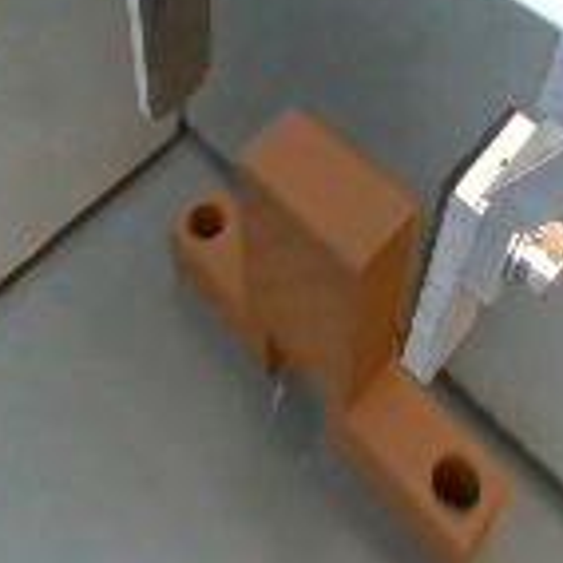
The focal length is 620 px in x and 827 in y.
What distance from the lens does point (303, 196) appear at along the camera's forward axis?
21.8 cm

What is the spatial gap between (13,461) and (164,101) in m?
0.17

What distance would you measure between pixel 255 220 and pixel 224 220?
82 millimetres

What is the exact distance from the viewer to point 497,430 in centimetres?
28.7

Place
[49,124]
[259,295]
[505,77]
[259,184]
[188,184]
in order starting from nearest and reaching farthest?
[259,184] → [259,295] → [505,77] → [49,124] → [188,184]

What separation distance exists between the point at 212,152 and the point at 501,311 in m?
0.18

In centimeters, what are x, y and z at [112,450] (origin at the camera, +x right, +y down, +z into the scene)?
(-7.8, 5.9, 28.2)

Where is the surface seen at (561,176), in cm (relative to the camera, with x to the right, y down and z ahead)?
(4.4, -1.2, 10.1)

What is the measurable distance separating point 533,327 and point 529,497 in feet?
0.18

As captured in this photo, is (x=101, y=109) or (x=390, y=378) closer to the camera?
(x=390, y=378)

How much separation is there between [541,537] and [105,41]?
11.51 inches

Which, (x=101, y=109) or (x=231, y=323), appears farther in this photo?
(x=101, y=109)

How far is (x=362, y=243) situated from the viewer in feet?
0.68

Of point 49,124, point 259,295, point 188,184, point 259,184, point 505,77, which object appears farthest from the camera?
point 188,184

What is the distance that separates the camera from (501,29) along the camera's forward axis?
286mm

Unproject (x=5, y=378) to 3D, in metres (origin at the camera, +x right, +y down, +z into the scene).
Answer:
(-0.137, 0.036, 0.301)

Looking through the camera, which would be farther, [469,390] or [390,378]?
[469,390]

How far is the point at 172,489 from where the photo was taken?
0.27 meters

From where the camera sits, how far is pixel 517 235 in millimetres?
110

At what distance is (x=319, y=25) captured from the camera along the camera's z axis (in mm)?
334

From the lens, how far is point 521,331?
0.28 meters

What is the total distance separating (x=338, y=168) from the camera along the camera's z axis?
8.80 inches

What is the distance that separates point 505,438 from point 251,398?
117 mm
